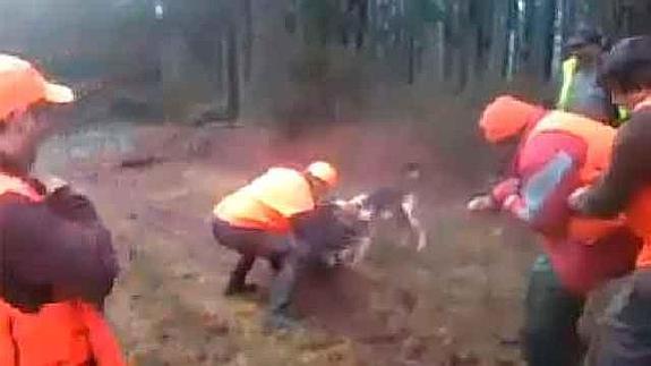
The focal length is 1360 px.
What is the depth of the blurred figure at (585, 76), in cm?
473.8
